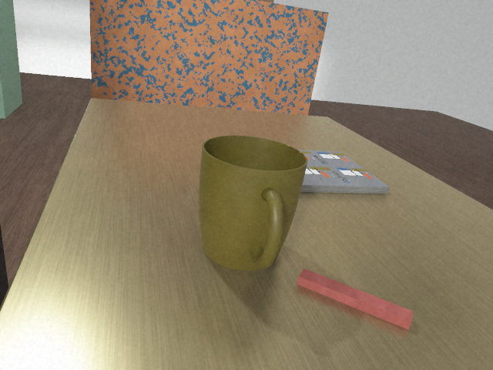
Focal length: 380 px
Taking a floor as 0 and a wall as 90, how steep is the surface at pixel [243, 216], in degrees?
87
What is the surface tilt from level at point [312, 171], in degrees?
0
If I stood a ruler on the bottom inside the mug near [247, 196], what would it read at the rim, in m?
0.085
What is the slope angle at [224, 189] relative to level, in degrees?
89
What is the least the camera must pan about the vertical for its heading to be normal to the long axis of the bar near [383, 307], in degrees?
26
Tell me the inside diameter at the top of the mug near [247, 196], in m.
0.083
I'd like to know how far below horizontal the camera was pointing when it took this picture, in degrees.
23
